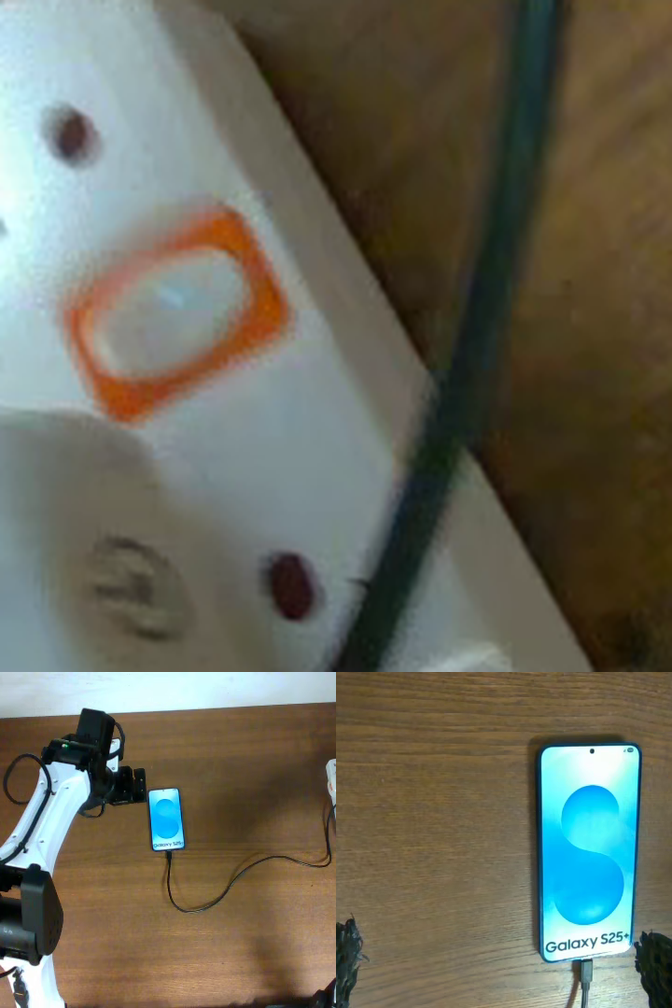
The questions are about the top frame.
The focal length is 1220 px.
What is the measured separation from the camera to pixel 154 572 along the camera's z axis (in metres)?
0.100

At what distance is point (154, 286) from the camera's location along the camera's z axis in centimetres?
12.7

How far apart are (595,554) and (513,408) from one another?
18 mm

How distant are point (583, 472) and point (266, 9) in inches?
2.80

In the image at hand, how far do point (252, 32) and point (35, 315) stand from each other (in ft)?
0.157

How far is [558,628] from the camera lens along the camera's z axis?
0.119 m

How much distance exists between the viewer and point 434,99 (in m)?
0.141

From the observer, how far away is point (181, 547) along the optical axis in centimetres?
10.4

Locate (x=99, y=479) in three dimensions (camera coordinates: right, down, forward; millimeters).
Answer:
(-20, 12, 103)

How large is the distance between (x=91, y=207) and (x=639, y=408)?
0.062m

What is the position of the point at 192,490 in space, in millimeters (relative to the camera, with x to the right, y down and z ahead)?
(-14, 15, 119)

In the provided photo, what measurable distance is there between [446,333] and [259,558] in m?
0.035

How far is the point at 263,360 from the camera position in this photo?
0.396 feet

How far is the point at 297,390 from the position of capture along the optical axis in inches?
4.67

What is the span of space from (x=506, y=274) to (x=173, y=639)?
5.7cm

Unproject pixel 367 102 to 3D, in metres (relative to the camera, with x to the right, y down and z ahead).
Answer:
(0.004, -0.027, 0.146)

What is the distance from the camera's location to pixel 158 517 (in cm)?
10.5

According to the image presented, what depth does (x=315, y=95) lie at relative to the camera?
150 millimetres
